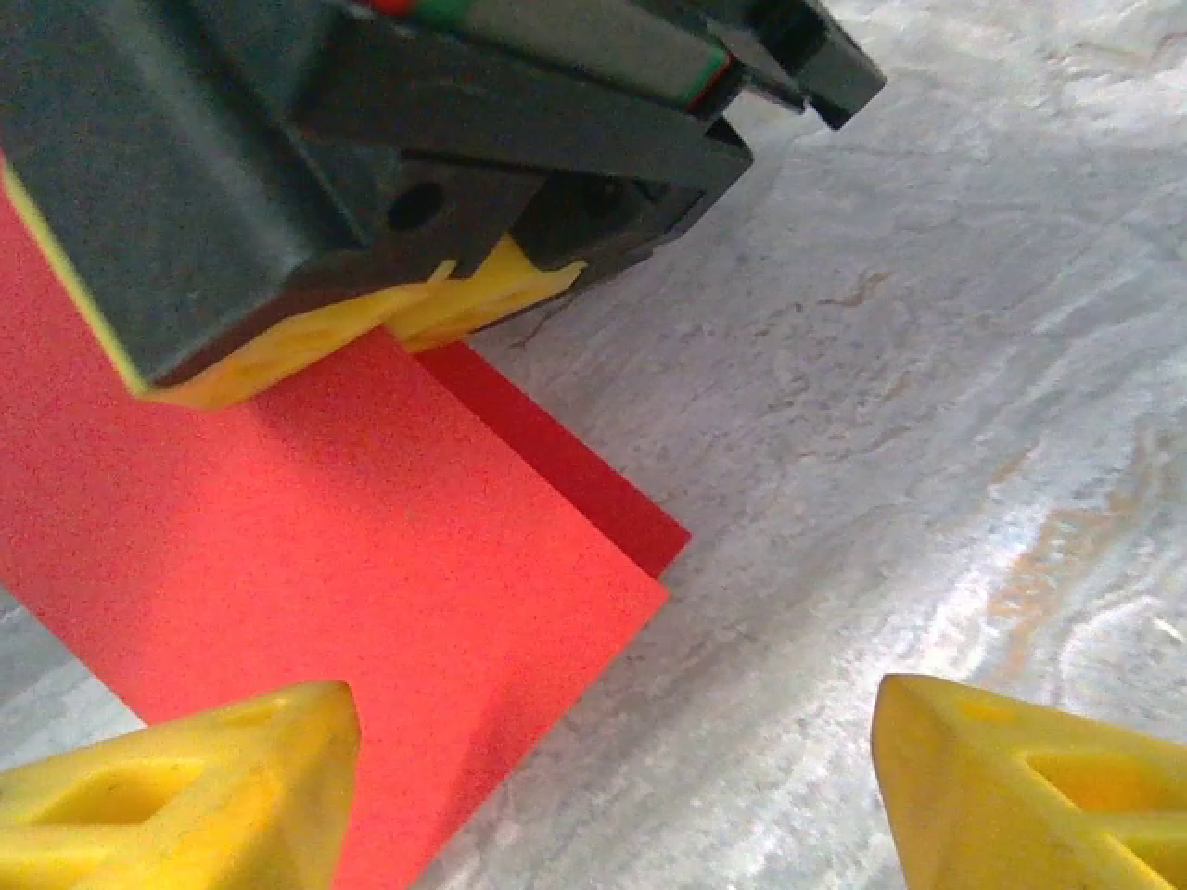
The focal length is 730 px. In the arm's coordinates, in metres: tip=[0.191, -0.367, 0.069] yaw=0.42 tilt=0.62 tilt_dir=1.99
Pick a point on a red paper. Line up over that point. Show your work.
Red paper: pixel (336, 527)
Where the gripper would land: (613, 667)
Offset right in the picture ~ -0.045 m
Offset up in the picture ~ 0.026 m
Picture right, in the arm's axes = (cos(yaw), sin(yaw)) = (cos(0.42), sin(0.42)) = (0.913, 0.408)
Picture up, in the arm's axes = (-sin(yaw), cos(yaw)) = (-0.408, 0.913)
Move = offset right * picture right + offset up * picture up = -0.045 * (0.913, 0.408) + 0.026 * (-0.408, 0.913) = (-0.052, 0.005) m
Target = tip + move = (0.191, -0.367) + (-0.052, 0.005) = (0.139, -0.362) m
Length of the move = sqrt((-0.052)**2 + 0.005**2) = 0.052 m
Lined up already (within 0.02 m)? 0.052 >= 0.02, so no
